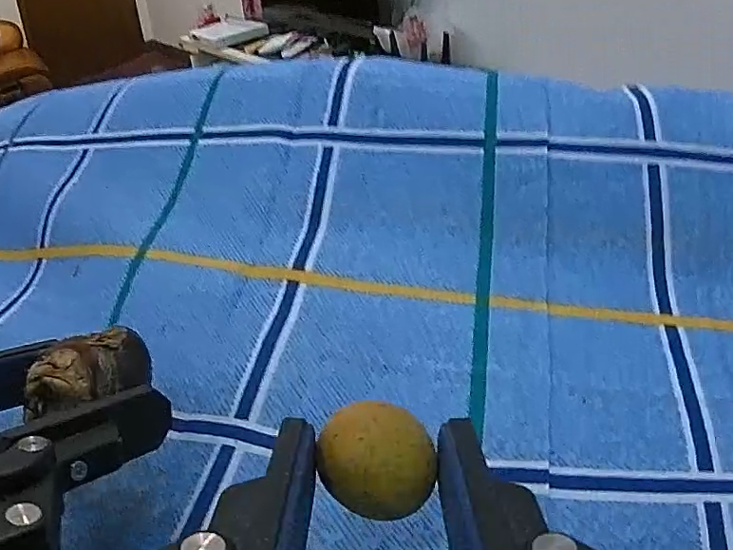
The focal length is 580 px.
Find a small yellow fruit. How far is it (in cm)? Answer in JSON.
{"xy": [377, 459], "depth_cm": 11.4}
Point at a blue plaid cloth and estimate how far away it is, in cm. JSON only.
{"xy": [555, 240], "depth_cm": 23.9}
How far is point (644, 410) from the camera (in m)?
0.176
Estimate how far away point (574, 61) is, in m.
1.276
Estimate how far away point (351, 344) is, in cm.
21.5
